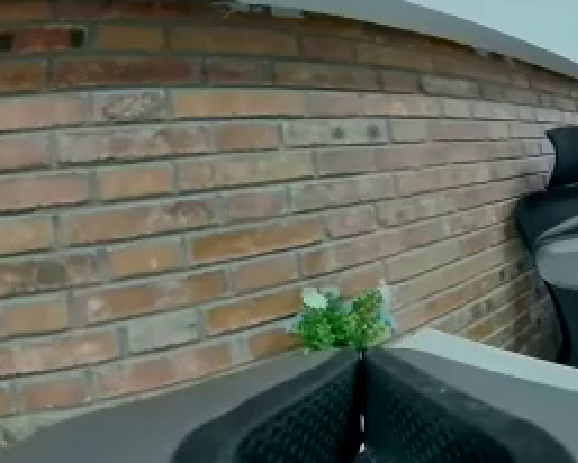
Guess how far the spot at pixel (480, 165) is from the lens. -> The camera is 0.828 meters from the spot at pixel (480, 165).
Of the spot at pixel (145, 55) and the spot at pixel (428, 91), which one is farther from the camera? -> the spot at pixel (428, 91)
Let me check the distance from the spot at pixel (480, 165) to the spot at pixel (455, 111). -> About 0.170 meters apart.
Who's closer to the camera, the spot at pixel (282, 180) or the spot at pixel (455, 111)? -> The spot at pixel (282, 180), I think.
Depth check: is the spot at pixel (374, 30) in front of the spot at pixel (205, 288) from the camera's point of view? Yes or no? -> No
Distance between the spot at pixel (282, 180) and the spot at pixel (428, 91) please -> Somewhere around 0.462 meters.
